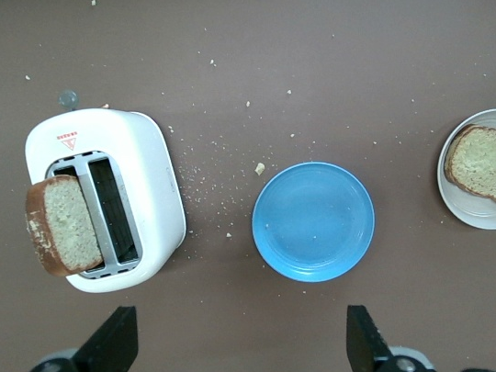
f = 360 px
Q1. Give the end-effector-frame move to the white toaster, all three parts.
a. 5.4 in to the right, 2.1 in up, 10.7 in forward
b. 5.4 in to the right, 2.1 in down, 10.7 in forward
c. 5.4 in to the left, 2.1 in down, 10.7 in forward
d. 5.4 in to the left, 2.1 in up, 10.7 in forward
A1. d. 5.4 in to the left, 2.1 in up, 10.7 in forward

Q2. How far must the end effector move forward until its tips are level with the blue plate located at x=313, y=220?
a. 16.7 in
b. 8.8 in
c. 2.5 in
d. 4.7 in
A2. a. 16.7 in

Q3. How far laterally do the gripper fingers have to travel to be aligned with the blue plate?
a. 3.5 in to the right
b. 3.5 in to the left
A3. a. 3.5 in to the right

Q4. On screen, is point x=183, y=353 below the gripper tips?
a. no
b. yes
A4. b. yes

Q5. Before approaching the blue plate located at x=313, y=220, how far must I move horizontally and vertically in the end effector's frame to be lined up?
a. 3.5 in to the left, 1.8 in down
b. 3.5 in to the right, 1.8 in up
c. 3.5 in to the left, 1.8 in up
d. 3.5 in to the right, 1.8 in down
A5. d. 3.5 in to the right, 1.8 in down

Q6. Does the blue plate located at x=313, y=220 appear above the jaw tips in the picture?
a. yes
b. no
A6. a. yes

